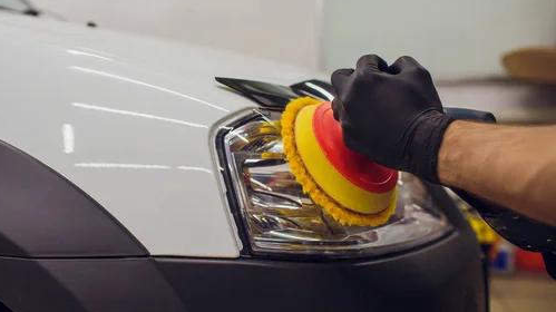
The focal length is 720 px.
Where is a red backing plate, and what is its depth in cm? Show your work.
Position in the image: (349, 157)
Endpoints: (313, 116), (384, 192)
Size in the image = √((384 - 313)² + (192 - 116)²) = 104 px
True size ≈ 12.6 cm
Distance = focal length × true size / size in the image = 720 × 12.6 / 104 = 87.2 cm
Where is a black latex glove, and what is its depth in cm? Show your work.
Position in the image: (391, 114)
Endpoints: (352, 69), (438, 182)
Size in the image = √((438 - 352)² + (182 - 69)²) = 142 px
True size ≈ 16.4 cm
Distance = focal length × true size / size in the image = 720 × 16.4 / 142 = 83.2 cm
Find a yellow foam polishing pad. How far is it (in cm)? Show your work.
Position in the image: (335, 166)
Endpoints: (285, 109), (383, 222)
Size in the image = √((383 - 285)² + (222 - 109)²) = 150 px
True size ≈ 18.0 cm
Distance = focal length × true size / size in the image = 720 × 18.0 / 150 = 86.4 cm
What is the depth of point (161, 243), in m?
0.836
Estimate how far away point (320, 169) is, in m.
0.864
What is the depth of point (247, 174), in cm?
86.9
